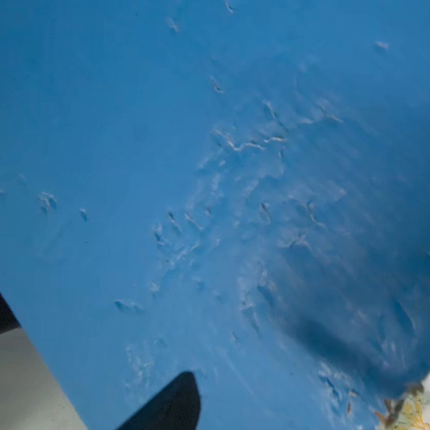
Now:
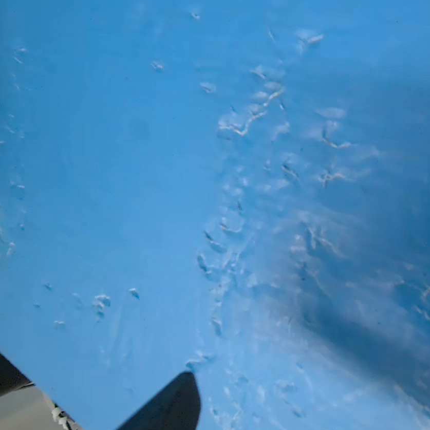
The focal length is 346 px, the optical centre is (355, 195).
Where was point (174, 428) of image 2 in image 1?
on the gripper
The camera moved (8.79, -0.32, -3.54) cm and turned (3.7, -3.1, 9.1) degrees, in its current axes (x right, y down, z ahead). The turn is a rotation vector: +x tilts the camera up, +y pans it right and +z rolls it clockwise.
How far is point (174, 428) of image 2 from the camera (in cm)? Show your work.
In image 1: it moves with the camera, so can't triangulate
Depth by eye ≈ 8.7 cm
